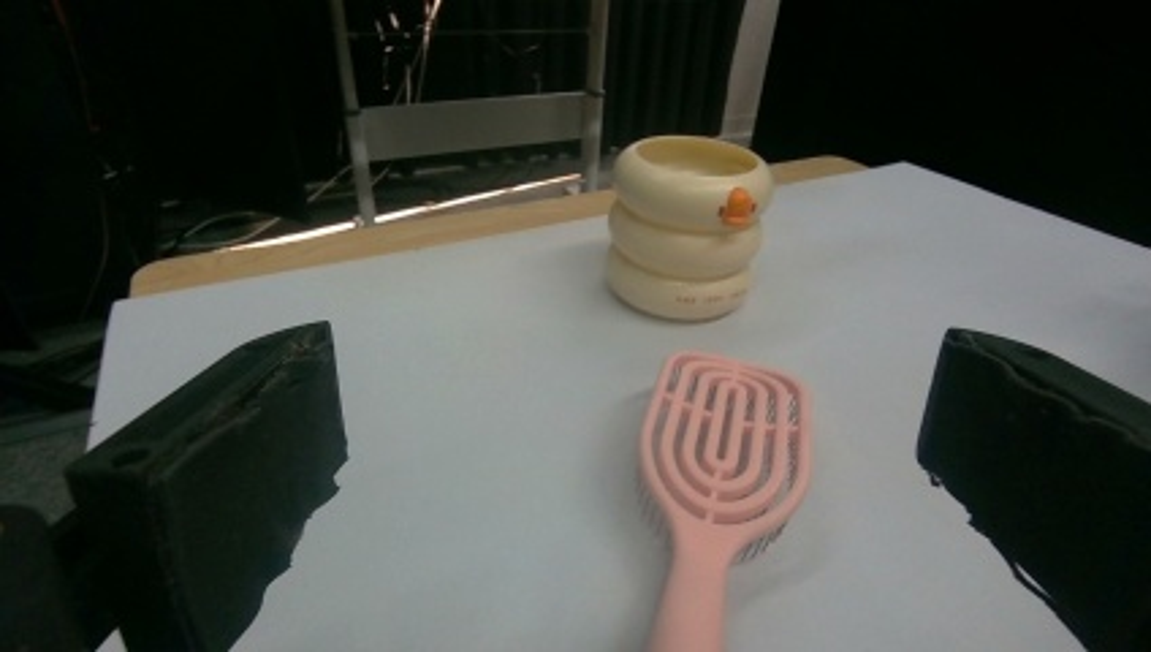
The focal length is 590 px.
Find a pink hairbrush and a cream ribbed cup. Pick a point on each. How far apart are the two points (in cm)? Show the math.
Pink hairbrush: at (723, 471), depth ≈ 24.6 cm
Cream ribbed cup: at (690, 226), depth ≈ 35.1 cm
Gap across the image ≈ 12.0 cm
Depth gap = 35.1 - 24.6 = 10.5 cm
Total distance = √(gap across the image² + depth gap²) = √(12.0² + 10.5²) = 15.9 cm
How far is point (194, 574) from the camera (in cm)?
5.9
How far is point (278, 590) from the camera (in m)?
0.223
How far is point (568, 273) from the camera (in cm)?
44.2
